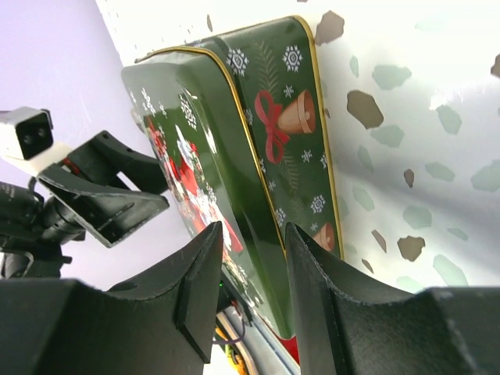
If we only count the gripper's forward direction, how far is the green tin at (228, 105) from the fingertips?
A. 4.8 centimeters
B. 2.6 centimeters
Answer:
B
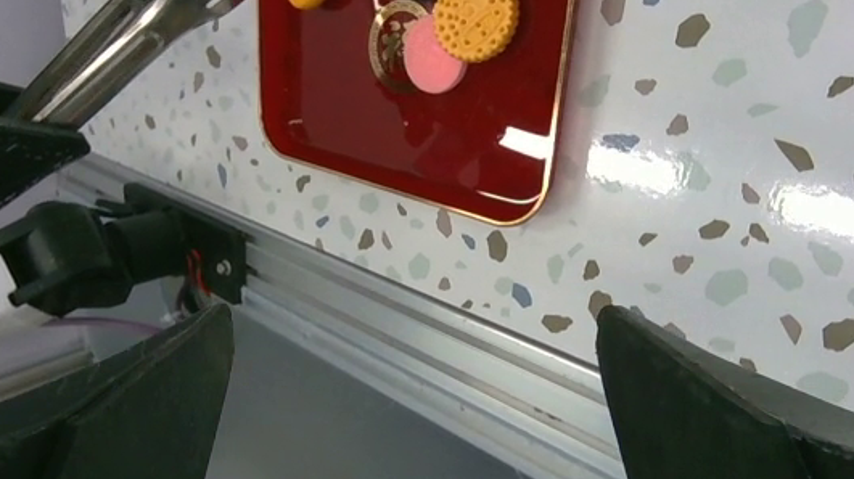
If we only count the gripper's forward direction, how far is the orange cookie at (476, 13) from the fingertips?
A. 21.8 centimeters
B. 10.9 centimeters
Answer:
A
